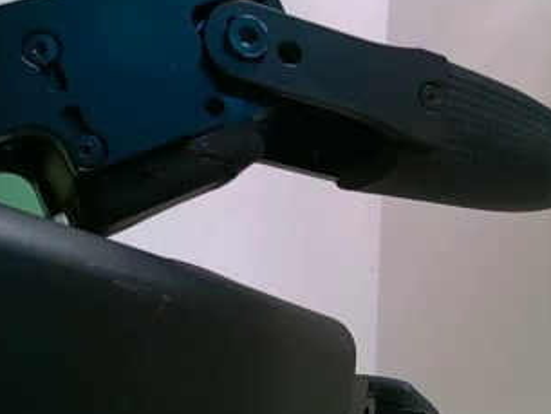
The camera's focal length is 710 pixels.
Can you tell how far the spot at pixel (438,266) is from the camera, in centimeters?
69.8
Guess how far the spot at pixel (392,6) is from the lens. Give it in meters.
0.831
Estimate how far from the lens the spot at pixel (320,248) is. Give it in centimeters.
56.8
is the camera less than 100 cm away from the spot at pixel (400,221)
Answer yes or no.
Yes.
